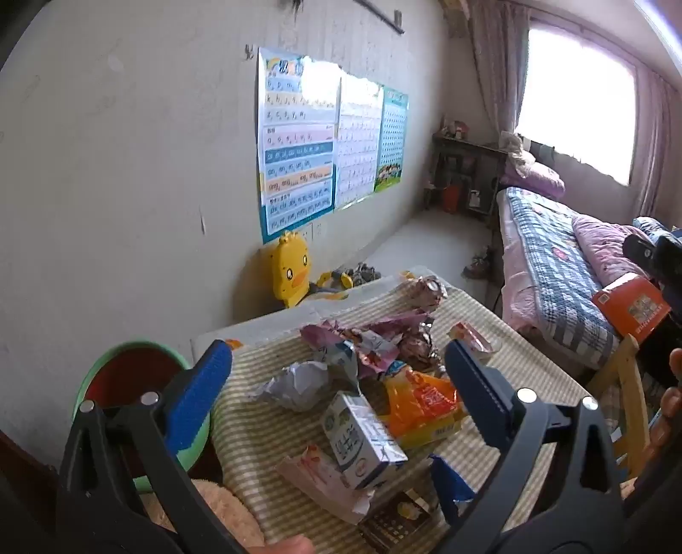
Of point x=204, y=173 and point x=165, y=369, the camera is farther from point x=204, y=173.
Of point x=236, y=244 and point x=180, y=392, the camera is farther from point x=236, y=244.
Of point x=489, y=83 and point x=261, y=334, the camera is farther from point x=489, y=83.
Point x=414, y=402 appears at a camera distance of 24.5 cm.
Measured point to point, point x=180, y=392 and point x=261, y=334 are 36.2 cm apart.
